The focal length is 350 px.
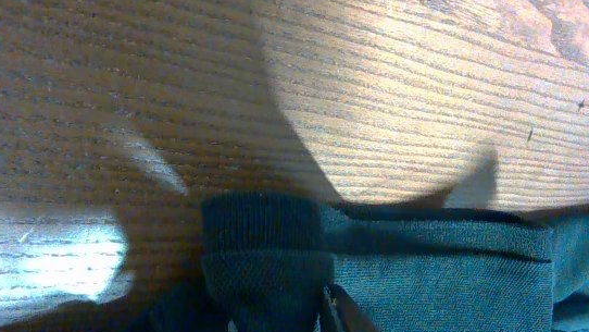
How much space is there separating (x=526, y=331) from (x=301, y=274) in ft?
0.33

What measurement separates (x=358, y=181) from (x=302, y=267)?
1.70 inches

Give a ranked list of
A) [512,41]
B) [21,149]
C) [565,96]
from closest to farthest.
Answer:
[21,149], [512,41], [565,96]

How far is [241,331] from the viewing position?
0.09 m

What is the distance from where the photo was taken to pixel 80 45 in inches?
3.08

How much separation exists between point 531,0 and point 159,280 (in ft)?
0.56

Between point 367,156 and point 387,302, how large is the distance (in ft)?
0.17

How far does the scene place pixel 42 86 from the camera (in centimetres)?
7.7

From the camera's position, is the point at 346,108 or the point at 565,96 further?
the point at 565,96

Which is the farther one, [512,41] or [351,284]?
[512,41]

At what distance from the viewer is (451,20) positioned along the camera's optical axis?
0.12 m

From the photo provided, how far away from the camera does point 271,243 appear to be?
0.10 meters

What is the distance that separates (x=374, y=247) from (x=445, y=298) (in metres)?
0.04

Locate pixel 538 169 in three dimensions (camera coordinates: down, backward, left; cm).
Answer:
(0.2, -18.4, -12.6)

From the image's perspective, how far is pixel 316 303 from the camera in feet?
0.33

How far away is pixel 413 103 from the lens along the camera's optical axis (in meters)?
0.13

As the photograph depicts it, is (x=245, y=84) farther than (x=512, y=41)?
No

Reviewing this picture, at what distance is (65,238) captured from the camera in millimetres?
90

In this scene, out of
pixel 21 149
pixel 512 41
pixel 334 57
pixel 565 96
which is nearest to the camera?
pixel 21 149

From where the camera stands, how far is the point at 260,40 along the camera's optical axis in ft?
0.32

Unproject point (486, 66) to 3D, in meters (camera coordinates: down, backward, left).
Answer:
(-0.039, -0.141, -0.075)

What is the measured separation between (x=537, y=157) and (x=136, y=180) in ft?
0.61

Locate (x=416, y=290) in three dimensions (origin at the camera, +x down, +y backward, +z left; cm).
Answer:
(4.5, -12.7, -4.4)
